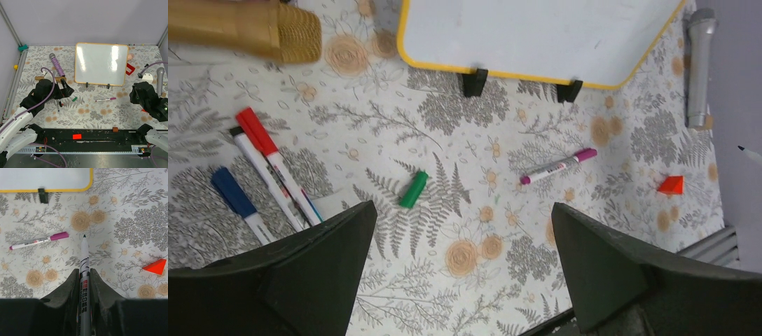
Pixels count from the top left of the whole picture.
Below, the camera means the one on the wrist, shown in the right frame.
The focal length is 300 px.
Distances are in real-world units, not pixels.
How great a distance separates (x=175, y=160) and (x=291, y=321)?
22.7 cm

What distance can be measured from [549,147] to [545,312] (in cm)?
21.7

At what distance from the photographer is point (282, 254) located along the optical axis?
8.1 centimetres

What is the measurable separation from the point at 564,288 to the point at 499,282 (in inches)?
4.27

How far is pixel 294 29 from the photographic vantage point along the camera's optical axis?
22.6 centimetres

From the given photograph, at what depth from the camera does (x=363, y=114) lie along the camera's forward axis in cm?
28.9

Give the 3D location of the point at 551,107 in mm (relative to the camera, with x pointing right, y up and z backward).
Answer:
(115, 87, -411)

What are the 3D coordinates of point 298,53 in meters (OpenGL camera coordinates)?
(-0.133, 0.093, -0.236)

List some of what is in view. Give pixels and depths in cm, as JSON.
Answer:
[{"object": "green cap", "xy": [413, 189], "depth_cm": 30.1}, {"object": "purple marker", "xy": [557, 166], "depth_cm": 40.0}]

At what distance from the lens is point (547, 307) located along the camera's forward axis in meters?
0.389

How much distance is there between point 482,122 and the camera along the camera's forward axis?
35.5 cm

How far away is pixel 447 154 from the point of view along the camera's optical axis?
1.086 feet

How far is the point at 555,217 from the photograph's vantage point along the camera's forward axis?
145 mm

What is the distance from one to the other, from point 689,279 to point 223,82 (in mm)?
312

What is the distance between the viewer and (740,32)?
23.67 inches

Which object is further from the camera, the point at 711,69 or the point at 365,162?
the point at 711,69

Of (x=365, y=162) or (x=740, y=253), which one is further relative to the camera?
(x=740, y=253)
